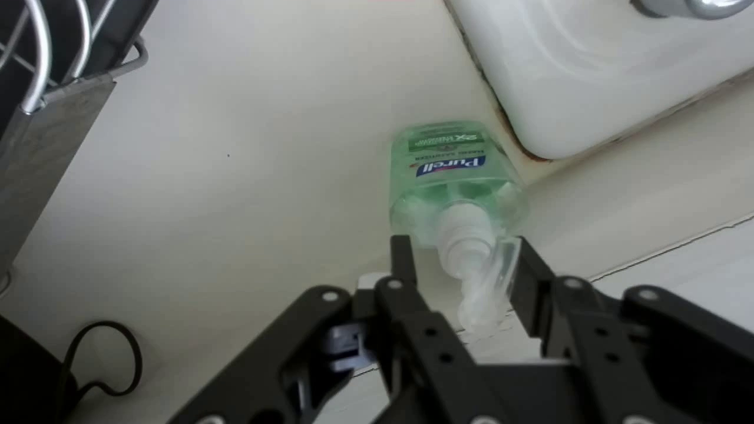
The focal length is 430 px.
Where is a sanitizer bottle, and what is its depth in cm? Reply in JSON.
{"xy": [456, 193], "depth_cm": 21.1}
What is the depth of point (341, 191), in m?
0.328
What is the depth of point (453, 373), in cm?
8.2
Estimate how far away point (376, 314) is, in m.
0.119
